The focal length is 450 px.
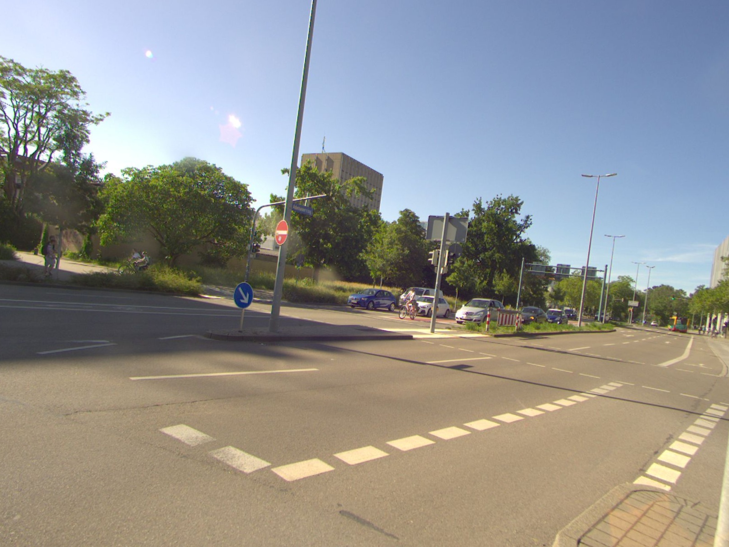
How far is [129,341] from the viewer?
848 centimetres

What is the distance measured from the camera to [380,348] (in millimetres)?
11395

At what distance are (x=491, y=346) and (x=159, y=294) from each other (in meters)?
15.9

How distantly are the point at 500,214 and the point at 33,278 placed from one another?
2814 inches

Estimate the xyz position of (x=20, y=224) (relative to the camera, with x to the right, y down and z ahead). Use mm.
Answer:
(-32823, -4501, 44200)

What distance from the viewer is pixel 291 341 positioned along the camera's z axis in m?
10.9

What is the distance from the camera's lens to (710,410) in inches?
322

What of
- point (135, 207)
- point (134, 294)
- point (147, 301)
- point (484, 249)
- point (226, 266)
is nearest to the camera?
point (147, 301)

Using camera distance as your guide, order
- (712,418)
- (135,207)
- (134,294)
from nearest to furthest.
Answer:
(712,418) < (134,294) < (135,207)

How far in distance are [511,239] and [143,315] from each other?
6705 centimetres

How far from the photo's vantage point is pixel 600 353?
16887 mm

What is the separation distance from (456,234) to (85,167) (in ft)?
51.8

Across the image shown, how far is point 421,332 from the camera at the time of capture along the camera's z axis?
17723 millimetres

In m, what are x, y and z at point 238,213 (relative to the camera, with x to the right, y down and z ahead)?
(-8.05, -3.72, 29.24)

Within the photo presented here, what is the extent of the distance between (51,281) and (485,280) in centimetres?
6563

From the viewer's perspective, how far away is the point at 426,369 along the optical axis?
9182mm

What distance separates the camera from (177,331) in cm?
1064

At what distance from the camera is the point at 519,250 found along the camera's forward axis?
7401 cm

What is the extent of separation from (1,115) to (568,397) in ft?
182

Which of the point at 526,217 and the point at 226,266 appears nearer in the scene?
the point at 226,266

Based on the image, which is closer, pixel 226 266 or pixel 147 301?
pixel 147 301

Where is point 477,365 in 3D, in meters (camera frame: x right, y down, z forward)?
(2.67, 2.08, 10.47)

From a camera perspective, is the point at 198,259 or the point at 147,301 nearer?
the point at 147,301
